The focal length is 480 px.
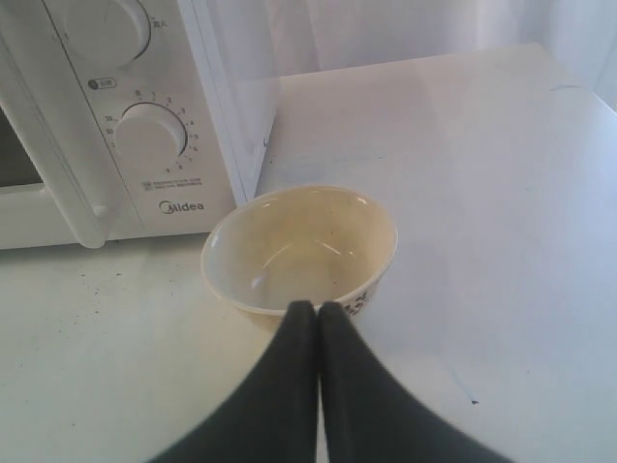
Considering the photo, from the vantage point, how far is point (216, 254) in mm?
327

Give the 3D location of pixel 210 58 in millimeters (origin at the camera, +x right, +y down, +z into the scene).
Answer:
(-69, -122, 334)

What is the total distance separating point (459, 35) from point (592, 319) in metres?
0.548

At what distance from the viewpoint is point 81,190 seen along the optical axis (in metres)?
0.368

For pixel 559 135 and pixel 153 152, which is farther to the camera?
pixel 559 135

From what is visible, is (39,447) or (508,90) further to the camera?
(508,90)

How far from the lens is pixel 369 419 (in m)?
0.070

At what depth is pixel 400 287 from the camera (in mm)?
359

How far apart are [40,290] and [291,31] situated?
51.6cm

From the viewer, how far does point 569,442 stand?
25.7cm

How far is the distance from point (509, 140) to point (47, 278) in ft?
1.538

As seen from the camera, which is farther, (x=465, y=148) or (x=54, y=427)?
(x=465, y=148)

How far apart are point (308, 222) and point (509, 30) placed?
1.807 feet

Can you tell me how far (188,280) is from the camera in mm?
398

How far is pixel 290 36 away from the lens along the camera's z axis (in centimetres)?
72.9

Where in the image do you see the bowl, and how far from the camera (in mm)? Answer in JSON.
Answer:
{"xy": [299, 247], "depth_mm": 381}

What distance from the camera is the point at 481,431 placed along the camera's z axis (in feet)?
0.879

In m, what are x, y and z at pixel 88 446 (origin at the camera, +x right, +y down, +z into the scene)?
(-0.131, 0.127, 0.293)
